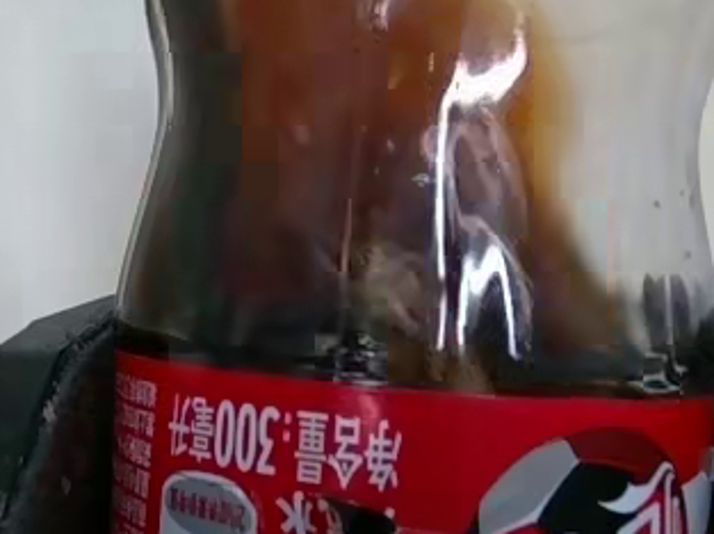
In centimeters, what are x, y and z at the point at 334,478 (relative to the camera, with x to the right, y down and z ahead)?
(-0.2, 1.5, 6.6)

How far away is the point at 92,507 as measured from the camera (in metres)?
0.077

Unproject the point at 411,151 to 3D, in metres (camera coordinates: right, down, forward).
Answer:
(0.004, -0.009, 0.073)

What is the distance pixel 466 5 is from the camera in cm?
7.5

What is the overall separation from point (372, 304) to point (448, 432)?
0.011 m

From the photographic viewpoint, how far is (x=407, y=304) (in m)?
0.070

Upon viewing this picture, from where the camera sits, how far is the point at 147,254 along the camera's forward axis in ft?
0.260

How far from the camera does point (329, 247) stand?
71 mm

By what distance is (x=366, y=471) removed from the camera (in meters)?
0.066

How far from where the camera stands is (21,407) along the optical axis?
71mm

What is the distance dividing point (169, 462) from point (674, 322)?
0.141 ft

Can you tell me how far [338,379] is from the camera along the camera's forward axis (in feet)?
0.222

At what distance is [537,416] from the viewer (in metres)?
0.068

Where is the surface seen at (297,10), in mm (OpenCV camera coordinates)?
(-5, -22, 77)

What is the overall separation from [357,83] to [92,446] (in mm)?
38
